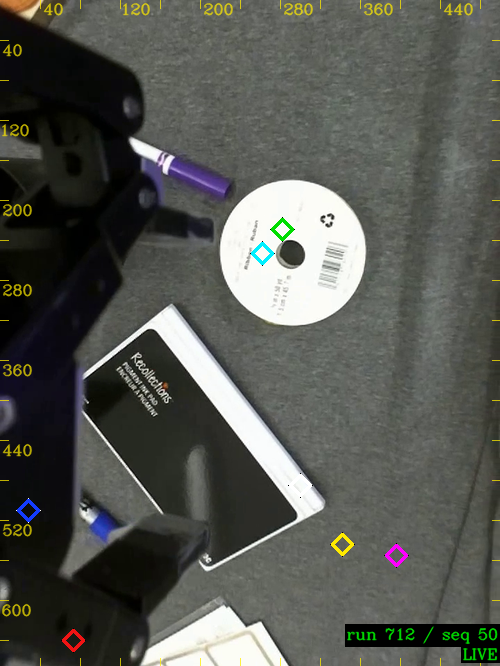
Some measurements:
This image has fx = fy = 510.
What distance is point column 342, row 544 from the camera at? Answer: 0.429 m.
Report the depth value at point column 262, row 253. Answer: 0.355 m.
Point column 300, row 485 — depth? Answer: 0.409 m.
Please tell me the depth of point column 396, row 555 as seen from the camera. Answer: 0.418 m.
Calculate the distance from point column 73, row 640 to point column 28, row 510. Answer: 0.024 m.
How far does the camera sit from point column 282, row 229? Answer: 0.346 m.
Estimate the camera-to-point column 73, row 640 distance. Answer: 0.092 m.
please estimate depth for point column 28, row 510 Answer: 0.087 m.
